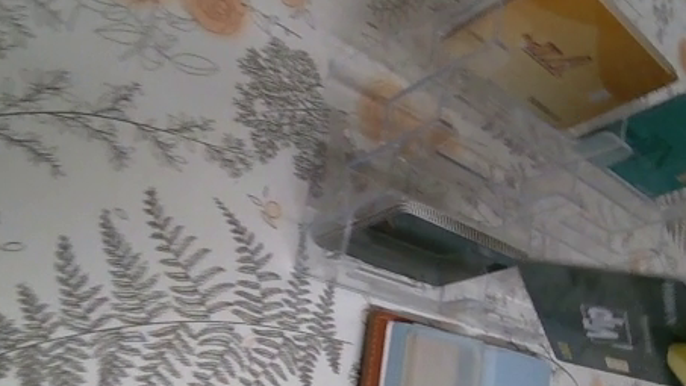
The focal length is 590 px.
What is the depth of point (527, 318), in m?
0.378
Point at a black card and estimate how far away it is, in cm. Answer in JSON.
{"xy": [603, 324], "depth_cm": 22.0}
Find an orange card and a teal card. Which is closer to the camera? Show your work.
Orange card: at (562, 46), depth: about 22.5 cm
Teal card: at (677, 143), depth: about 28.4 cm
Depths: 22.5 < 28.4
Closer to the camera: orange card
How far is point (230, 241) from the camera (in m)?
0.245
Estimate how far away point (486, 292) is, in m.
0.352
